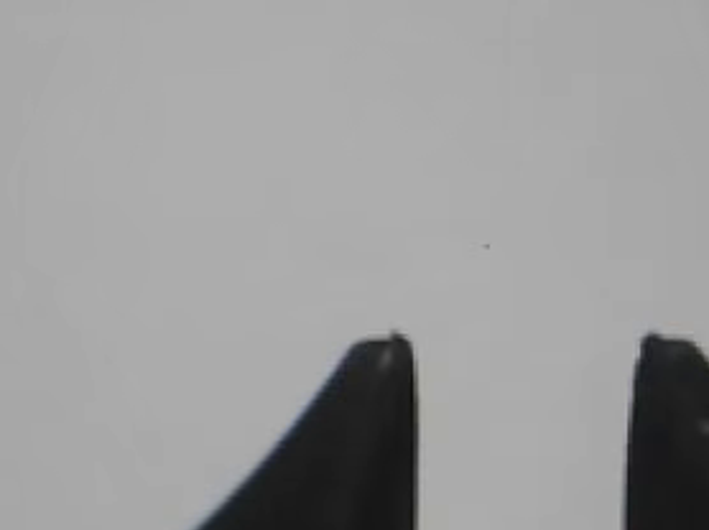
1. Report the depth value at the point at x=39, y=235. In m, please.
0.445m.
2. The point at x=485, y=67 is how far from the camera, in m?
0.469m.
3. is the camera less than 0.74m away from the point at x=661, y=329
Yes.
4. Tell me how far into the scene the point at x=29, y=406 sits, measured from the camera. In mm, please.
402mm.
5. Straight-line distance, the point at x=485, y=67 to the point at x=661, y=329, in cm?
13.2cm.
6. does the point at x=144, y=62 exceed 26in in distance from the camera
No.
